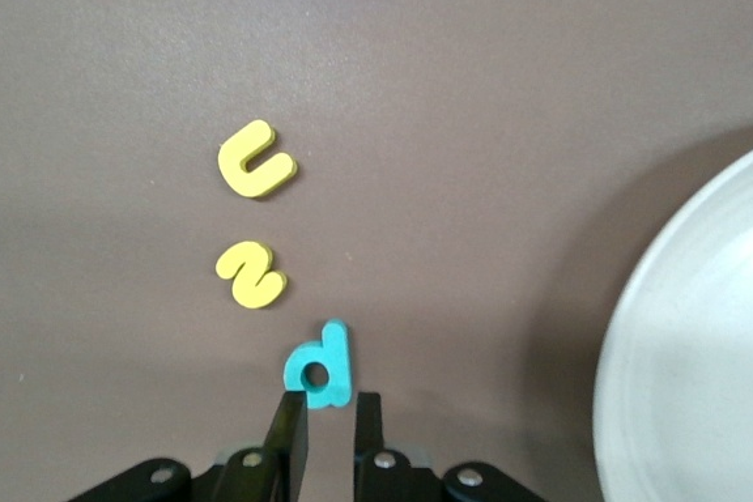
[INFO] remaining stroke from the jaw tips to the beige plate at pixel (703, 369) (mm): 15
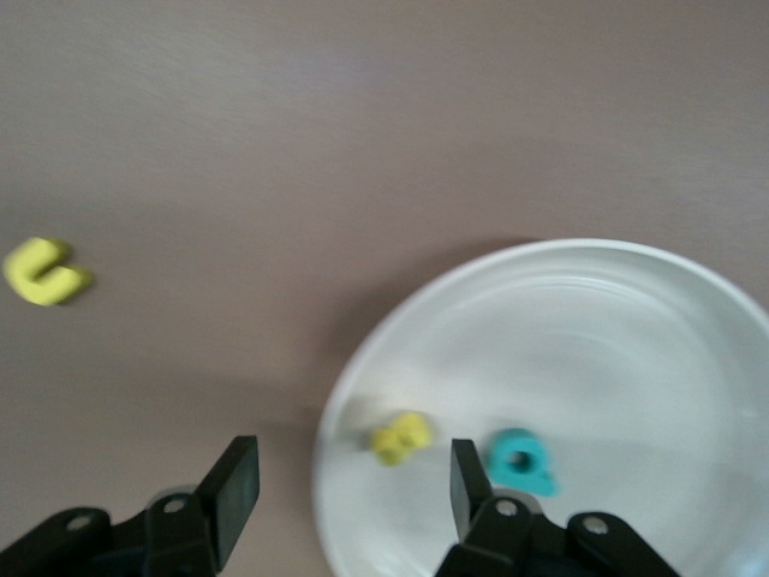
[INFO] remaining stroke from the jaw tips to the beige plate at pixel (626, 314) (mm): 30
